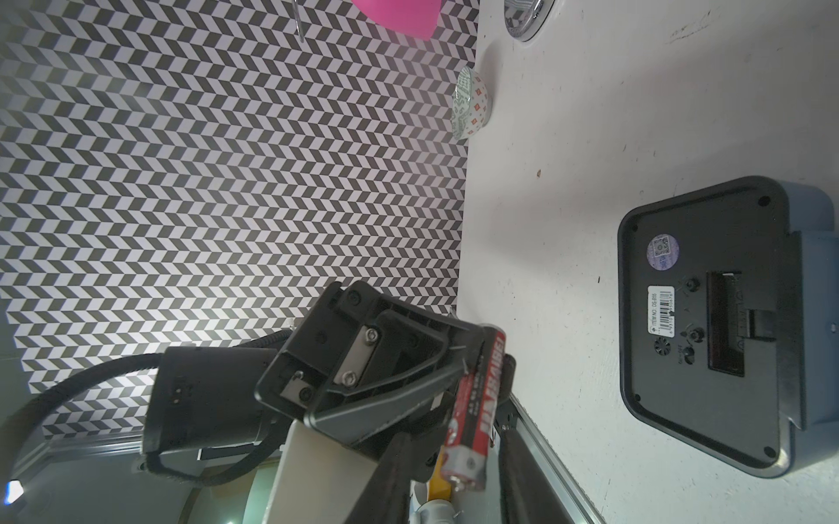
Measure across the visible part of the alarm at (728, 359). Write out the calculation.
Physical size ≈ 14.9 cm
Edges: (728, 181), (728, 463)
Size in the image = 463 − 181 = 282 px
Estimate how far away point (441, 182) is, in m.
0.70
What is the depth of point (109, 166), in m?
0.50
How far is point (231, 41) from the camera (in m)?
0.51
